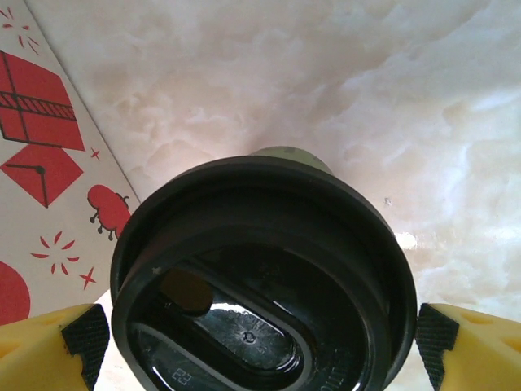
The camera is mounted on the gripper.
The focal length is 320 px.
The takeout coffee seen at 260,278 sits 0.016m from the gripper's fingertips.
